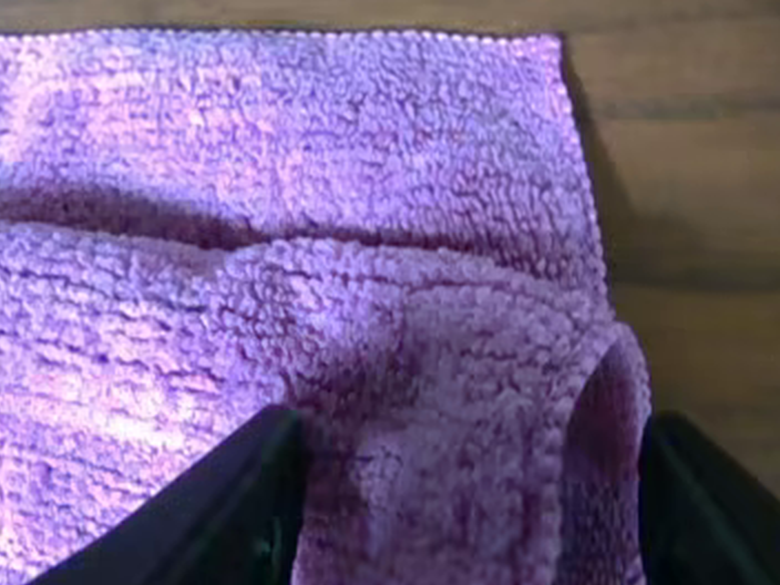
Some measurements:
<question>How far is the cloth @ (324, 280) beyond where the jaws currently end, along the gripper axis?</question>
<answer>13 millimeters</answer>
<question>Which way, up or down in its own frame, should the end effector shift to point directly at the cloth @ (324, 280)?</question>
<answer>up</answer>
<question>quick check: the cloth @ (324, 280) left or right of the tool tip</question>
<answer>left</answer>
